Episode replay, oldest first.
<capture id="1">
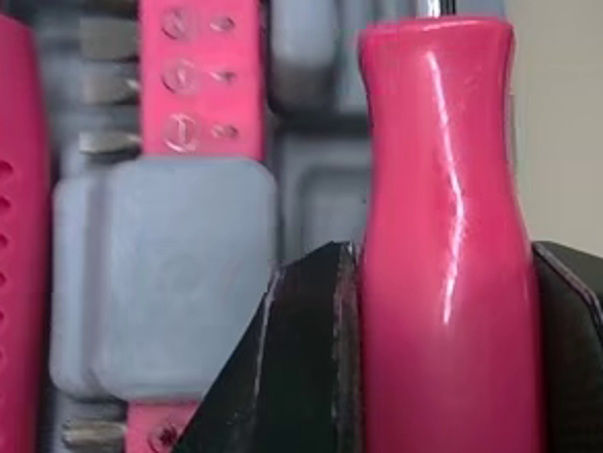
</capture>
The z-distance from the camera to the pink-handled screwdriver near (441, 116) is 91 millimetres.
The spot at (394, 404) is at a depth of 82 millimetres.
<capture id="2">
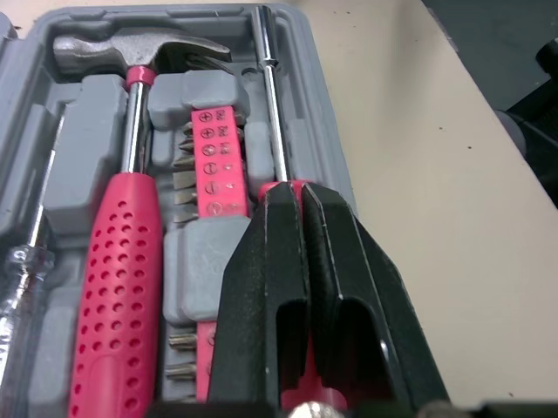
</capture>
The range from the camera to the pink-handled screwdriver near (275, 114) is 129 millimetres.
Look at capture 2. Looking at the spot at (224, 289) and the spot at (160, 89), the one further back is the spot at (160, 89).
